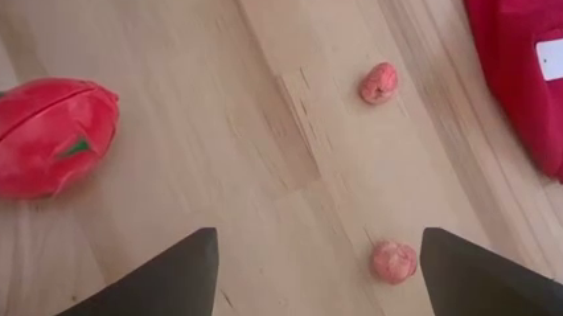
the large red oval fruit near (38, 138) left-right relation to gripper	left
the large red oval fruit near (38, 138) along-axis distance ahead of gripper	69 mm
